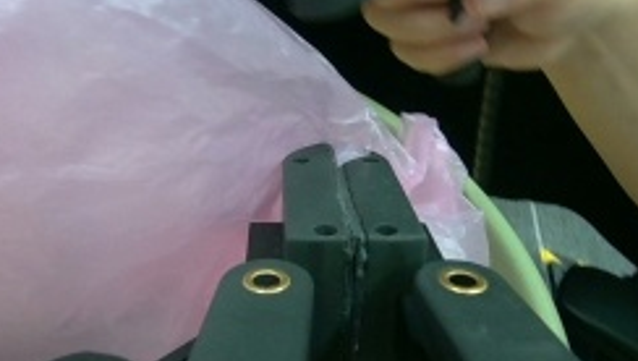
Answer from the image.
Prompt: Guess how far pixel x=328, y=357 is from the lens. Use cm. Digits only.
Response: 8.7

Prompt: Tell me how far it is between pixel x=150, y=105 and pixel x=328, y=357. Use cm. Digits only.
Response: 7.9

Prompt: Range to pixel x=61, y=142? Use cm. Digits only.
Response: 13.1

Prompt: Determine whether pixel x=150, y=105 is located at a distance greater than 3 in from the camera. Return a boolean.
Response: true

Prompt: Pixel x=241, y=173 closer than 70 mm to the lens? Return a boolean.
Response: false

